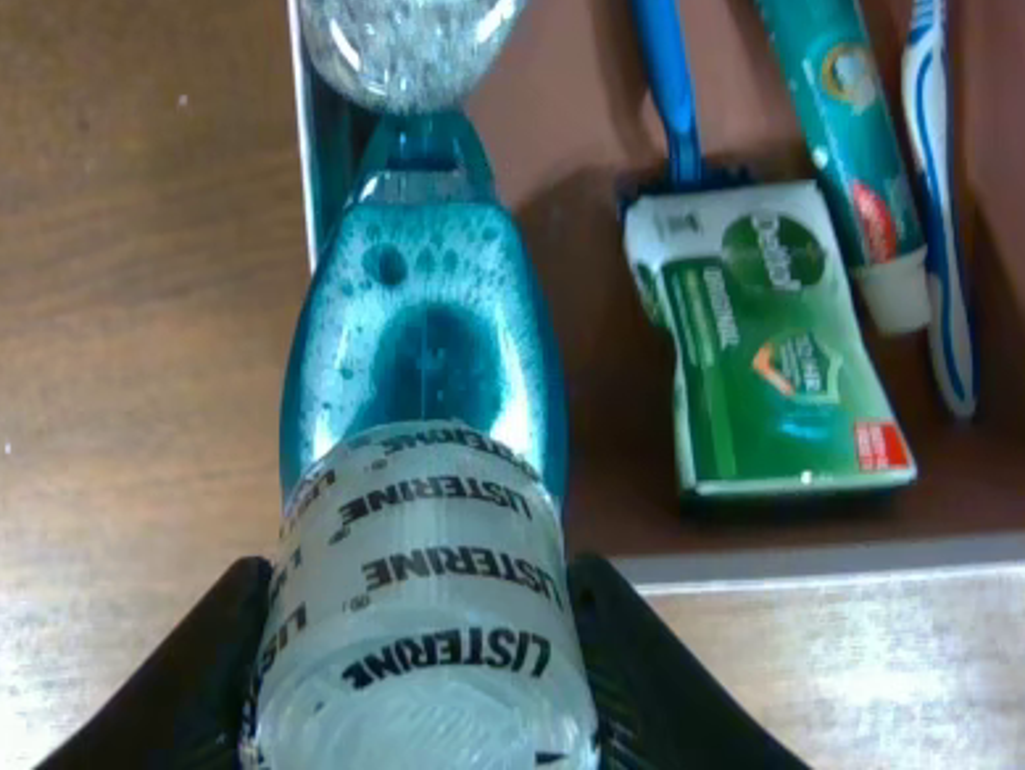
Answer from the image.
Find the depth of the green packet. Round it. -> about 22 cm
In the real world, how wide is the green packet? Round it. -> about 5 cm
Can u tell how long the green packet is
Round it. -> about 9 cm
